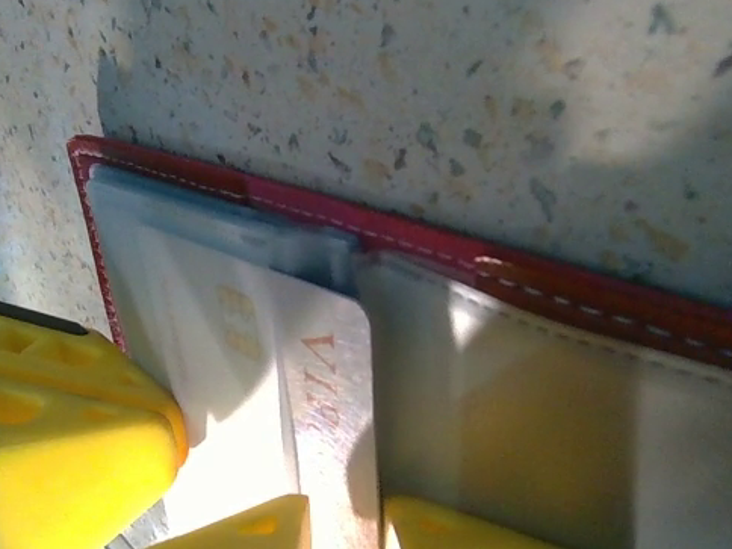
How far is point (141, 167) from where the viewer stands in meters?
0.11

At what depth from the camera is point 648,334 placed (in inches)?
2.27

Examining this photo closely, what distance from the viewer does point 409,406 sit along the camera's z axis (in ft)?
0.27

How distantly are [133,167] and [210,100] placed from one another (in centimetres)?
3.0

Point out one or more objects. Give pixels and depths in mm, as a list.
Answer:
- pale card (291,345): 87 mm

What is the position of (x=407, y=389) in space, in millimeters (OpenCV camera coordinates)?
(6, 16, 82)

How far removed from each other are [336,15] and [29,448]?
3.13 inches

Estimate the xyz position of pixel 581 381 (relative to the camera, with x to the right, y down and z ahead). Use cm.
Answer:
(2.3, 1.2, 6.4)

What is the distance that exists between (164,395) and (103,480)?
2.2 centimetres

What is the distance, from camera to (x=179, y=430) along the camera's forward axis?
117 millimetres

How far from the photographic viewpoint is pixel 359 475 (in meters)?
0.09

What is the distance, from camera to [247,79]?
8.6 cm

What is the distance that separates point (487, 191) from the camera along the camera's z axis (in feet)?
0.21

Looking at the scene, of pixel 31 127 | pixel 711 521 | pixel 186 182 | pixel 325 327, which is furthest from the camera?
pixel 31 127

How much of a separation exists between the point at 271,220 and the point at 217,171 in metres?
0.02

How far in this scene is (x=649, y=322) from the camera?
57mm

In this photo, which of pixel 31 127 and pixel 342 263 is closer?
pixel 342 263

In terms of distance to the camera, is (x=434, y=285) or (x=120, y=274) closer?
(x=434, y=285)
